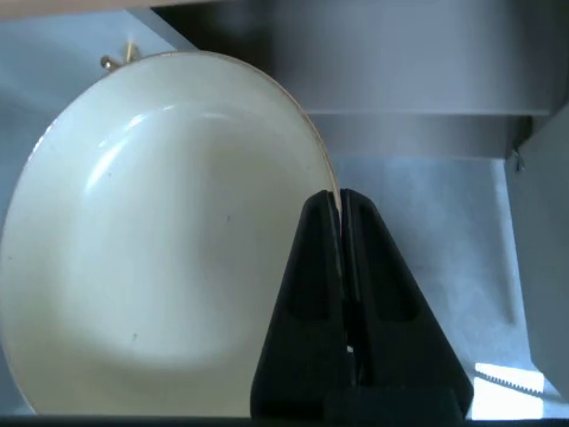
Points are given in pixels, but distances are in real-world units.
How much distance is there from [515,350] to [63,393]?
3.010 ft

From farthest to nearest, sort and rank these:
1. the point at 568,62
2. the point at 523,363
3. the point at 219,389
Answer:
1. the point at 523,363
2. the point at 568,62
3. the point at 219,389

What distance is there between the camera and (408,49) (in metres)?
0.538

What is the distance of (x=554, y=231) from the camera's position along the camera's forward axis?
46.2cm

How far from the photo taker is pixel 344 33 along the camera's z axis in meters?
0.576

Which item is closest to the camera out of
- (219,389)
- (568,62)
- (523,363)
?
(219,389)

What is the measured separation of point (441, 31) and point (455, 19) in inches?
0.92

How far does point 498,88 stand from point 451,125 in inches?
10.32

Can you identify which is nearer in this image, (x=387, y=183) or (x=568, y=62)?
(x=568, y=62)

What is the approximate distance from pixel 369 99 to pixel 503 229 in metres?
0.469

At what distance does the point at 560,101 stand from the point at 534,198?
150 mm

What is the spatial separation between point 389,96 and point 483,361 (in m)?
0.658

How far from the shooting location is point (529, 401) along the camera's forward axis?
799 millimetres

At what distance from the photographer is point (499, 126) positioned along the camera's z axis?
712mm

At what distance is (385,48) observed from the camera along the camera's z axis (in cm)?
55.1

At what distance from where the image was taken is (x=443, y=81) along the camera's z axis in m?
0.516

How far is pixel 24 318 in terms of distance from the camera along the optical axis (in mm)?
169

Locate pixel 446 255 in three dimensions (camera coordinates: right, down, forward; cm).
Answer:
(37.1, 9.6, 86.3)

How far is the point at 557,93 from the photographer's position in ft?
1.498

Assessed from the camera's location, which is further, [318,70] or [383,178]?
[383,178]

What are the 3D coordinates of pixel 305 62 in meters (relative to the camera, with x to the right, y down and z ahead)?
(0.033, -0.235, 0.599)

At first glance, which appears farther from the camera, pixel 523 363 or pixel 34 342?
pixel 523 363

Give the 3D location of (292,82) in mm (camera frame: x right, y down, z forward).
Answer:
(13, -206, 606)
